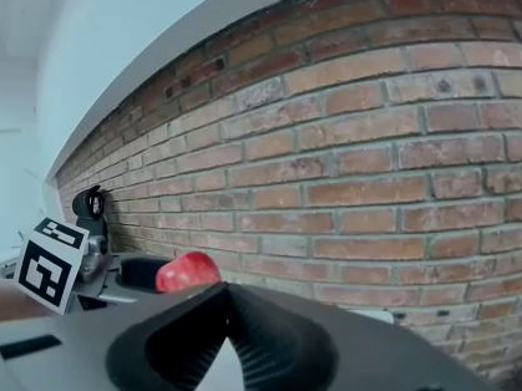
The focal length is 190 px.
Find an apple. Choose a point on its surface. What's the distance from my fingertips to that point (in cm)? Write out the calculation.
Where the fingertips would meet: at (225, 283), depth ~ 10.7 cm
Apple: at (192, 269), depth ~ 19.8 cm
Forward = object depth - fingertip depth = 19.8 - 10.7 = 9.1 cm
Right of the fingertips ~ -4.3 cm
Down from the fingertips ~ 3.0 cm
Straight-line distance = sqrt(forward**2 + right**2 + down**2) = sqrt(9.1**2 + (-4.3)**2 + 3.0**2) = 10.5 cm
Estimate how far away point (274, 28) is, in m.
0.326
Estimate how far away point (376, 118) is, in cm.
27.8
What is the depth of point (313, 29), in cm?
29.1
